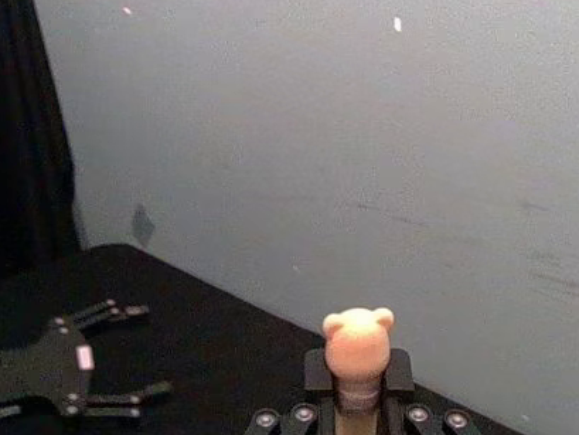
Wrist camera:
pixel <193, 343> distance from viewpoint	68 centimetres
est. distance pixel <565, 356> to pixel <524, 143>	19 centimetres
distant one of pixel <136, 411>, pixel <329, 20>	pixel <329, 20>
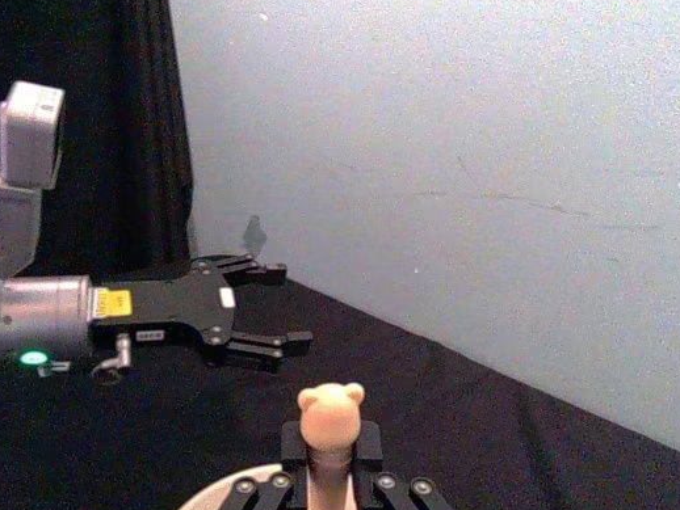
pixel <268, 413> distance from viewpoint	46 centimetres
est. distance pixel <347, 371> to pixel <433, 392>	9 centimetres
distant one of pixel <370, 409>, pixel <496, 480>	pixel <370, 409>
